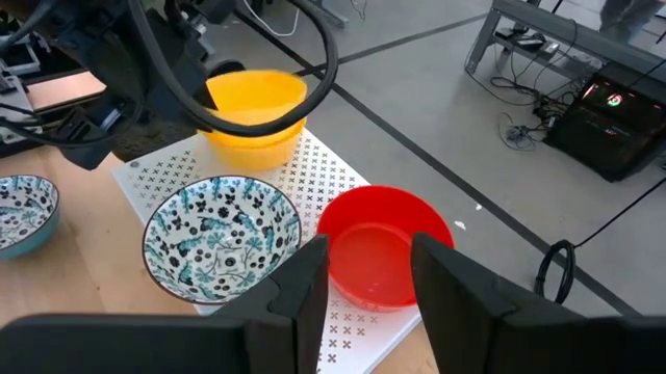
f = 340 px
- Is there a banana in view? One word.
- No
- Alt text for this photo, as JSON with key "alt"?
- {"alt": "Wrist camera view of colourful and floral bowls on a table, with dark gripper fingers in front"}
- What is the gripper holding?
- Nothing that can be seen
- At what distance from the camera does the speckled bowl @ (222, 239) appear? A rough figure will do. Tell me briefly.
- Roughly 0.3 m.
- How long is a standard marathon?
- About 42.2 kilometres
